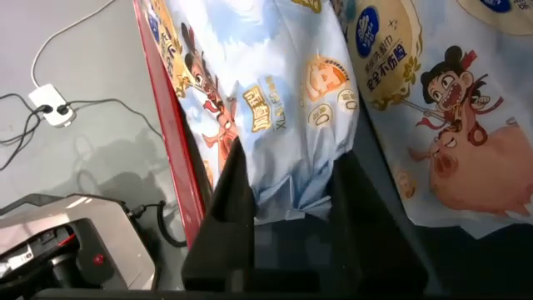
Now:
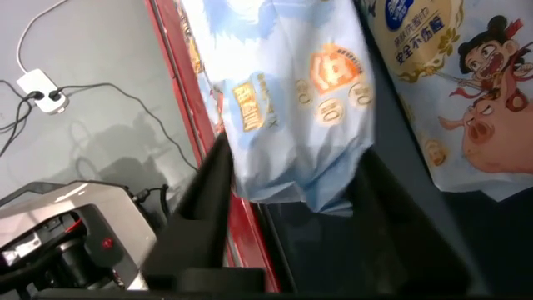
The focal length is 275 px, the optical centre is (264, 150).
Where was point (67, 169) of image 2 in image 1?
[68, 182]
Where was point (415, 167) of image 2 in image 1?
[387, 198]
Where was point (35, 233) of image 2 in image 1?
[28, 246]
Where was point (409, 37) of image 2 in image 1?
[377, 65]
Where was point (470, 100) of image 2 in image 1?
[435, 131]
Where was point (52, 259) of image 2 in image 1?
[43, 273]
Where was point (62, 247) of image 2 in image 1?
[53, 261]
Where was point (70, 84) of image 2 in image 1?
[78, 99]
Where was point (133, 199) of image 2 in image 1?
[128, 215]
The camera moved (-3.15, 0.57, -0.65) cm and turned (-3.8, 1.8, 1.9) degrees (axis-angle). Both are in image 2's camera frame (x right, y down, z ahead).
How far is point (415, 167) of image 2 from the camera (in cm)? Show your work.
Same point in image 1: (387, 198)
Lens distortion: small
Without the rotation = (387, 198) rotated by (3.8, -1.8, -1.9) degrees = (377, 175)
Shift in x = 377 - 415 = -38 px
Pixels from centre = 377 - 264 = 113 px
Depth = (focal length × move right - pixels from centre × move ahead) / shift = (275 × (-3.15) - 113 × (-0.65)) / (-38) = (-866.25 - (-73.45)) / (-38) = -792.8 / (-38) = 20.9 cm
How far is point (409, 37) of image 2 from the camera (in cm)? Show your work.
Same point in image 1: (377, 65)
Lens distortion: small
Without the rotation = (377, 65) rotated by (3.8, -1.8, -1.9) degrees = (366, 42)
Shift in x = 366 - 409 = -43 px
Pixels from centre = 366 - 264 = 102 px
Depth = (focal length × move right - pixels from centre × move ahead) / shift = (275 × (-3.15) - 102 × (-0.65)) / (-43) = (-866.25 - (-66.3)) / (-43) = -799.95 / (-43) = 18.6 cm
